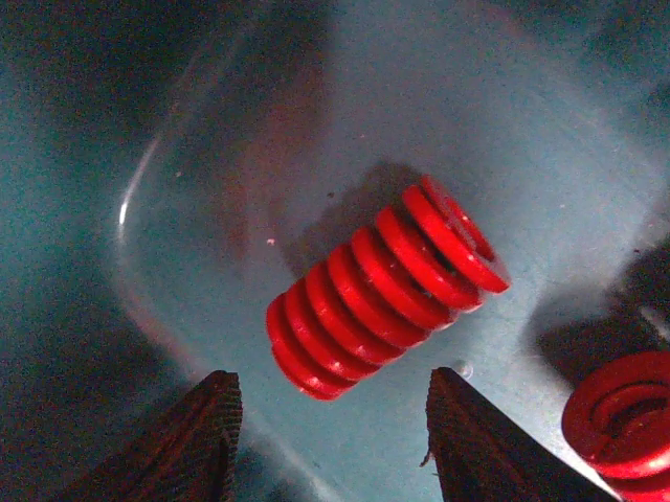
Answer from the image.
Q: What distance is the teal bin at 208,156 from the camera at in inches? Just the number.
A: 4.6
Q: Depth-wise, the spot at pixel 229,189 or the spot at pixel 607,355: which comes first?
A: spot at pixel 607,355
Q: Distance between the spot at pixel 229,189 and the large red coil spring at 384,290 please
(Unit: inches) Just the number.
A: 2.4
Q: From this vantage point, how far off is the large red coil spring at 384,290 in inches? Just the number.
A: 3.2
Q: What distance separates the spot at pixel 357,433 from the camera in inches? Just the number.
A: 4.9
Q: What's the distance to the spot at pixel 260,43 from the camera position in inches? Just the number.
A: 4.1
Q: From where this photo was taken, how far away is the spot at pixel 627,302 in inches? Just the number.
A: 3.7
